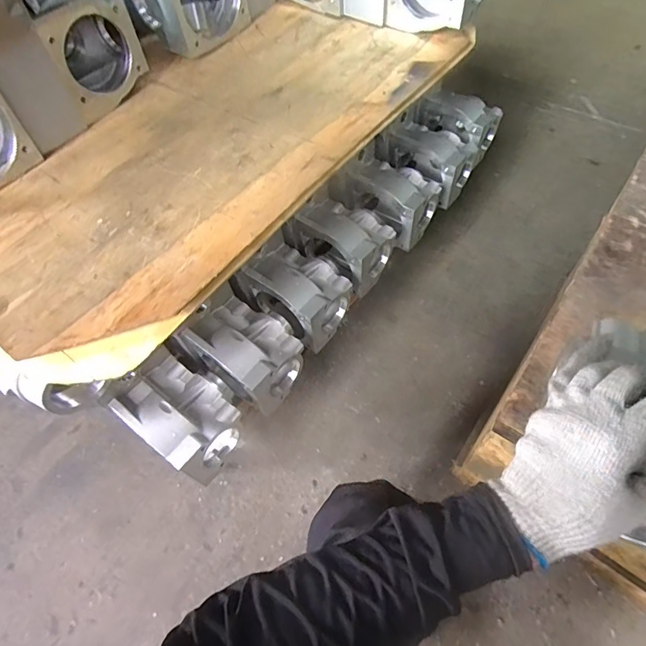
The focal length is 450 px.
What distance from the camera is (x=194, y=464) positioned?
733 mm

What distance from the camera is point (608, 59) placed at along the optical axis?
1634mm

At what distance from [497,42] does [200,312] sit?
5.196 ft

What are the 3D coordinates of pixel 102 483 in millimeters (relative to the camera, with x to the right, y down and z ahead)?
(-485, 354, 993)

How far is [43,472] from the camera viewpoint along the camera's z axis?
1.02 m

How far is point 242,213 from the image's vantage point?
2.197ft

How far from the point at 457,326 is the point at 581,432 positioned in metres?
0.85

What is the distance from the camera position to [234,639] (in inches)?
11.01

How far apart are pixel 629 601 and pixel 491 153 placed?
1196mm

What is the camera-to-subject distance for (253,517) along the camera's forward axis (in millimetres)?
906

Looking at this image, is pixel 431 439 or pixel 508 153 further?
pixel 508 153

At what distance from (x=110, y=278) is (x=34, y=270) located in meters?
0.13

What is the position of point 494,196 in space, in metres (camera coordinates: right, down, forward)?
(0.502, -0.369, 1.320)

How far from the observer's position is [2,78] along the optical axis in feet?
2.15

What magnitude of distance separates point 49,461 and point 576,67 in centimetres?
204.8

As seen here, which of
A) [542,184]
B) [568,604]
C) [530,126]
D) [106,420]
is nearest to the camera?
[568,604]

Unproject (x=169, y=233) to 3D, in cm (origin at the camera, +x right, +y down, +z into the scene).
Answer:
(-22.8, -13.3, 66.8)

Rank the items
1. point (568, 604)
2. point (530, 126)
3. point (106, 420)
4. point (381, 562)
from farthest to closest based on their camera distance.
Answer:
point (530, 126) > point (106, 420) > point (568, 604) > point (381, 562)

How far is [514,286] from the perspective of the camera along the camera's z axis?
118.4 centimetres

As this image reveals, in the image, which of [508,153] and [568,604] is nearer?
[568,604]

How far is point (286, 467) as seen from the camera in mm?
964

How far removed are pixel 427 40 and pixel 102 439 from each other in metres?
1.10

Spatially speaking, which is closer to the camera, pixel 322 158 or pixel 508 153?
pixel 322 158
